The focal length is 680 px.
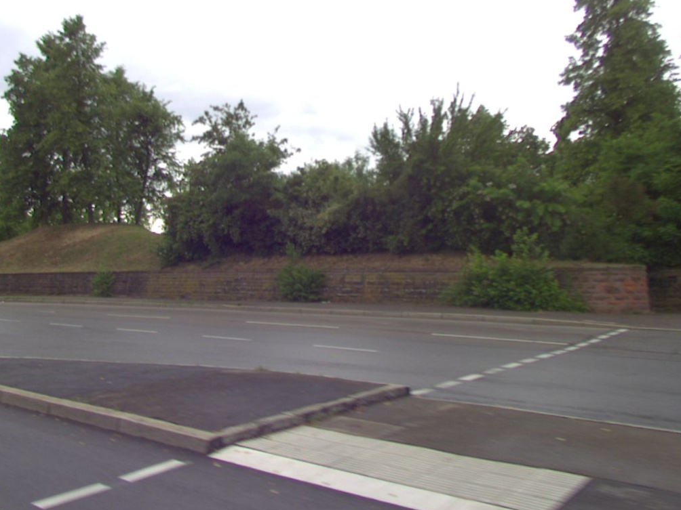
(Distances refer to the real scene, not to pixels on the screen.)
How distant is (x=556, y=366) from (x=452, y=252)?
1406 cm

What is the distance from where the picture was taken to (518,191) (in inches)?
875

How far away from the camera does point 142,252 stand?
111ft

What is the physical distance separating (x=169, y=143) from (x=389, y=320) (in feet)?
114

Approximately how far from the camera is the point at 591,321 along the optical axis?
16.3 metres

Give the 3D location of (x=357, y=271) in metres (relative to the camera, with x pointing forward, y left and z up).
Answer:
(24.33, -0.54, -0.56)

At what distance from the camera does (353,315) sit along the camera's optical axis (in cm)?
1862

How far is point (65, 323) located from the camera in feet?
55.7

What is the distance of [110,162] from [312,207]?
76.5 feet

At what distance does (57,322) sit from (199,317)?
3.82 meters

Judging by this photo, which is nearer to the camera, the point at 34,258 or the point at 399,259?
the point at 399,259

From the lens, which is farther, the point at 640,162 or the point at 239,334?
the point at 640,162

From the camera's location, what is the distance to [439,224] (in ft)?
79.2

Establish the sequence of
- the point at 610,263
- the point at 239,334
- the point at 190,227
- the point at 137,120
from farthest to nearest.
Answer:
the point at 137,120 > the point at 190,227 > the point at 610,263 > the point at 239,334

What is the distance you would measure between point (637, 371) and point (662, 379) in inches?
29.9

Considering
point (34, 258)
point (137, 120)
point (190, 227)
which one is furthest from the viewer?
point (137, 120)

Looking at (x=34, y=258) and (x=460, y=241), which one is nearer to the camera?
(x=460, y=241)

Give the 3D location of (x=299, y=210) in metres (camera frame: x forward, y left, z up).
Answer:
(26.68, 1.65, 1.72)

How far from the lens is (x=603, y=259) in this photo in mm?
20956

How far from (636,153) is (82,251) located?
2871 cm

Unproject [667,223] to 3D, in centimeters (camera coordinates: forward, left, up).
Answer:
(2313, -1025, 99)

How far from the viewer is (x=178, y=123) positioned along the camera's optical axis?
48814 mm

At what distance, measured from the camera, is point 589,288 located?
1994 centimetres
